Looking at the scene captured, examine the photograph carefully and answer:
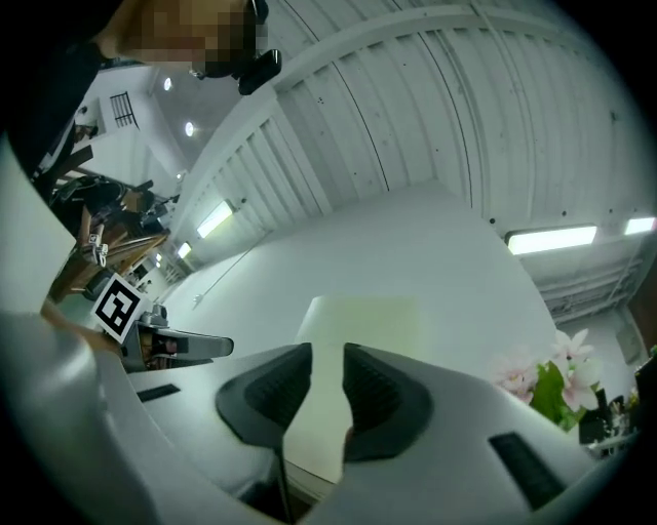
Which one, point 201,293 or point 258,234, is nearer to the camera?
point 201,293

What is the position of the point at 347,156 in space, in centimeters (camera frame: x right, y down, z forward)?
(17.4, -101.2, 130.9)

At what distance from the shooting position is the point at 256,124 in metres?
1.238

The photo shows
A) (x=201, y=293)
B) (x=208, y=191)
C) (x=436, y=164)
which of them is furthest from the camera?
(x=208, y=191)

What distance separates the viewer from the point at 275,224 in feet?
7.072

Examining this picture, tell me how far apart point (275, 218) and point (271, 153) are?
0.872m

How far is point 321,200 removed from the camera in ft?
4.893

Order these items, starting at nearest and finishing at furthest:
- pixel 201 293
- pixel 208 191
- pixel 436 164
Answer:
pixel 436 164
pixel 201 293
pixel 208 191

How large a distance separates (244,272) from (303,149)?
1.259m

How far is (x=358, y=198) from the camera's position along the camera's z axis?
153.1cm

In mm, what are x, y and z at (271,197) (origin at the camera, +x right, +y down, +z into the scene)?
(-767, -863, 1907)

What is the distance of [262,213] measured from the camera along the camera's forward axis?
213.0 centimetres

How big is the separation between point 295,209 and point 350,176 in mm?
822

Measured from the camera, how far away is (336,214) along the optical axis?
55.72 inches

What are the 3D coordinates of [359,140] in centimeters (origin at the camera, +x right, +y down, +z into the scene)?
(27.8, -110.4, 118.9)

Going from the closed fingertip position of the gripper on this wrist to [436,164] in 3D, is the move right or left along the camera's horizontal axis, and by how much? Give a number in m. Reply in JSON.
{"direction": "right", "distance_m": 0.944}

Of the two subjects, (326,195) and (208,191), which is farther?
(208,191)

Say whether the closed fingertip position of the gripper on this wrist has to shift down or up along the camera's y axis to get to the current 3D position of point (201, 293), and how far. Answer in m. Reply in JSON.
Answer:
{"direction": "down", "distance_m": 0.320}

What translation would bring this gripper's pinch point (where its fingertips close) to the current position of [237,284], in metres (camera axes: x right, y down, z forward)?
(-0.742, 0.130, 1.051)

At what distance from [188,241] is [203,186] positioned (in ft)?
7.753

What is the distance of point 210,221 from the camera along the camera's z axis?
215.5cm

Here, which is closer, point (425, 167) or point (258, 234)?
point (425, 167)

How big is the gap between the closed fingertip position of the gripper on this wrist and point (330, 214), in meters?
1.494

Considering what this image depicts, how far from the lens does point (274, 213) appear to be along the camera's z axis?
6.745 feet

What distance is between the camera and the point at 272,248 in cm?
148.0

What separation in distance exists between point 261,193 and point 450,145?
2.181 metres

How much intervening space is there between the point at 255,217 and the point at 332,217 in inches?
57.68
